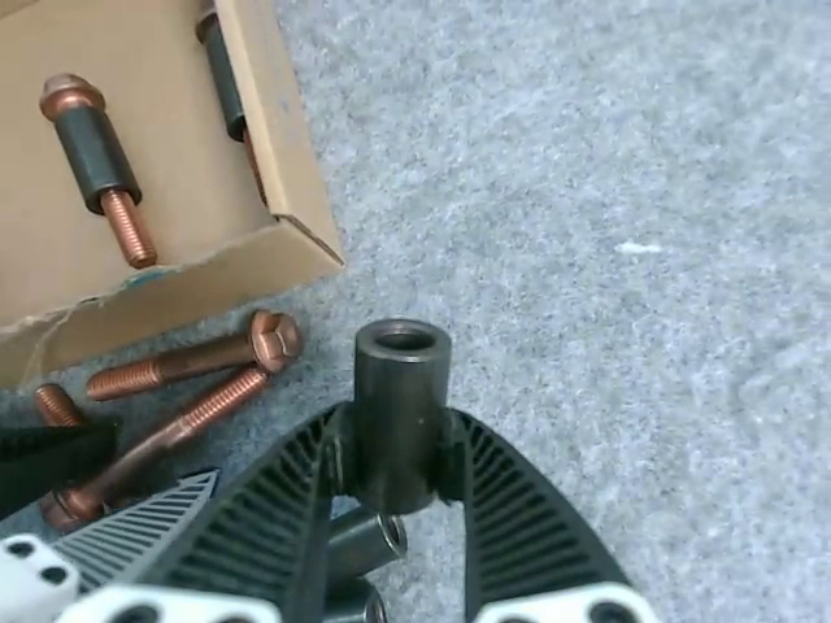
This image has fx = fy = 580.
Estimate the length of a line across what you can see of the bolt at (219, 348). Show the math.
Physical size ≈ 6.2 cm
Endpoints: (123, 364), (300, 336)
Size in pixels = sqrt((300 - 123)^2 + (364 - 336)^2) = 179 px
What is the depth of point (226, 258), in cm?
15.7
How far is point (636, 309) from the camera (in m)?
0.180
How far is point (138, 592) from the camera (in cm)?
6.9
